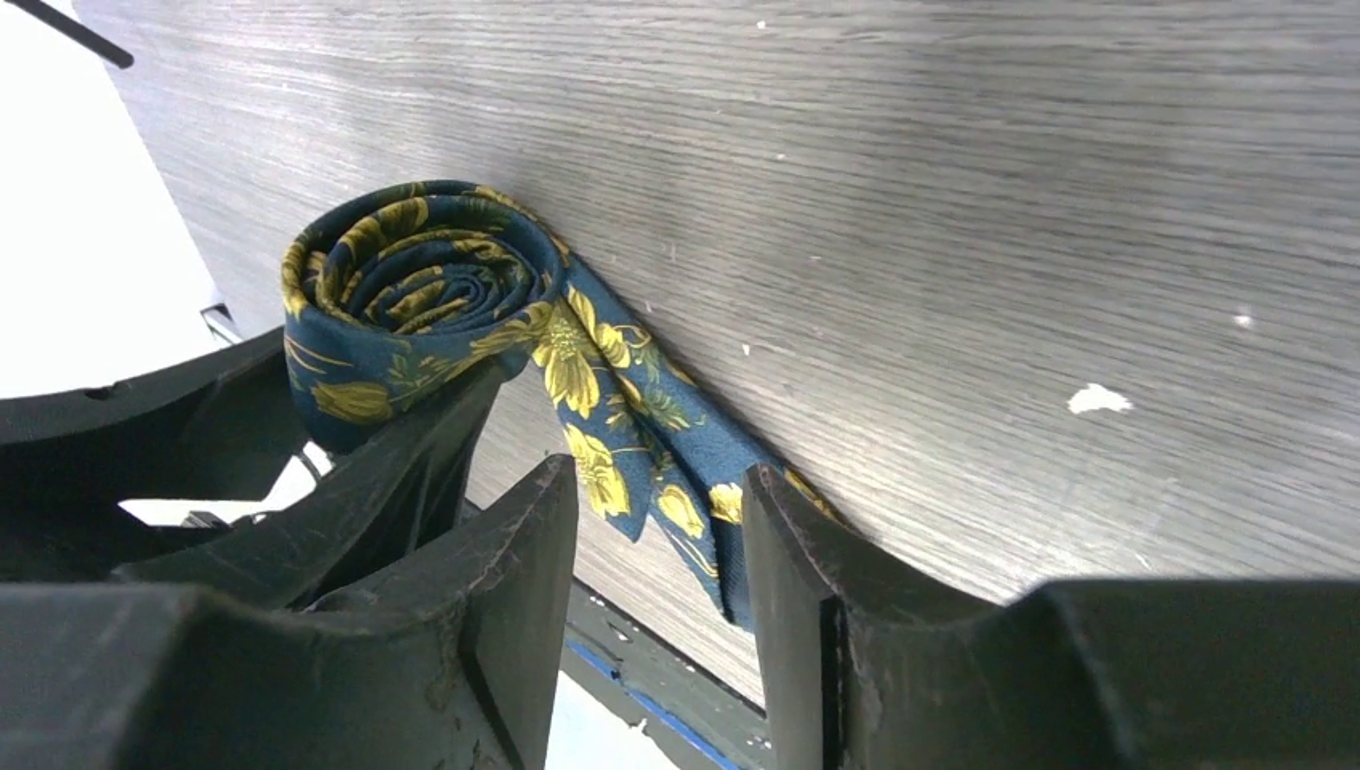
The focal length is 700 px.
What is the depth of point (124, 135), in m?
0.51
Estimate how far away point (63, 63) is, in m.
0.47
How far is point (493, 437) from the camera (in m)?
0.33
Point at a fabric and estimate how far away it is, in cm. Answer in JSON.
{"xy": [437, 284], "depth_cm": 20.1}
